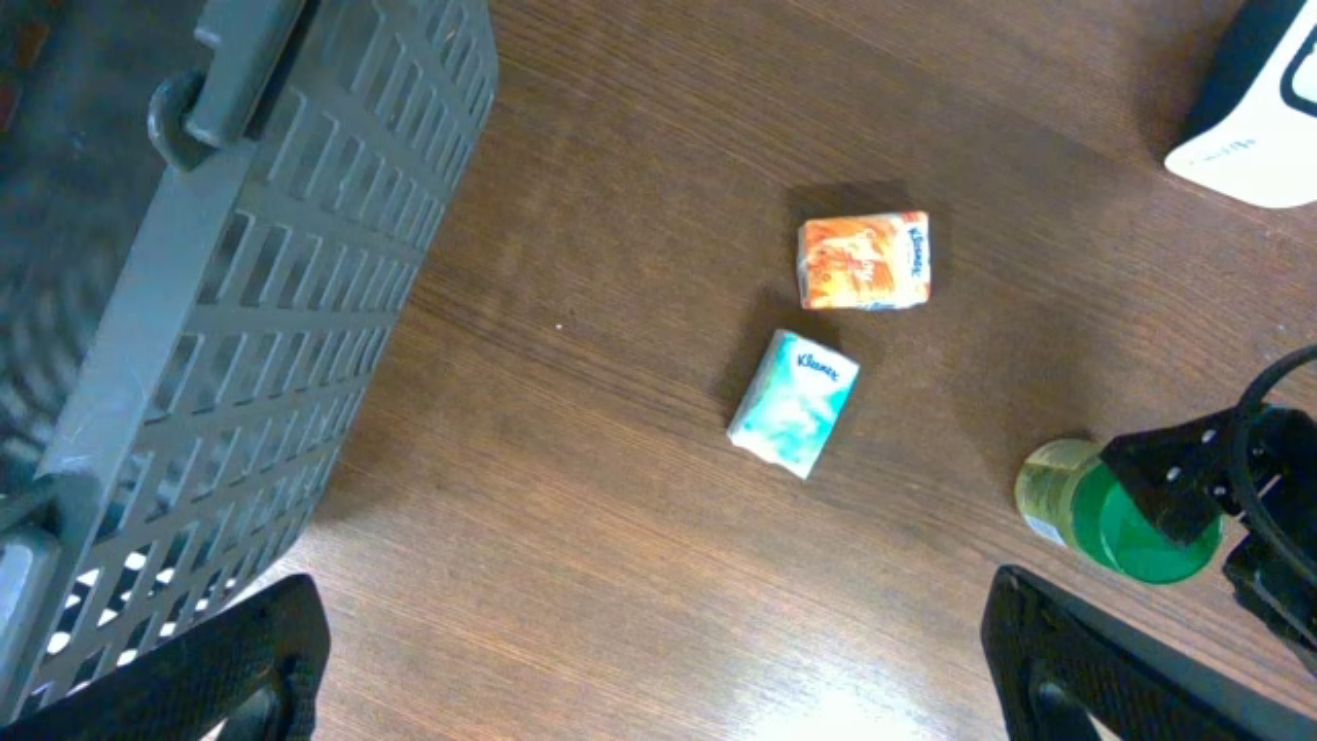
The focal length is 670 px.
Suppose the image were accidentally flipped horizontally. Would the white barcode scanner then show up to the left or right of the orange pack at (867, 254)?
A. left
B. right
A. left

Moving sideways at a steady speed, the white barcode scanner would exit the picture slowest by heading which way, left or right?
A. right
B. left
B. left

To centre the grey basket at (186, 443) in the photo, should the camera be panned left or right?
A. left
B. right
A. left

In top-left-origin pixel coordinates, would checking whether the y of the white barcode scanner is below the y of the teal pack at (793, 402) numerically return true?
A. no
B. yes
B. yes

If a printed copy of the photo were rotated by 180 degrees once, where would the orange pack at (867, 254) be, right or left?
A. left
B. right
A. left

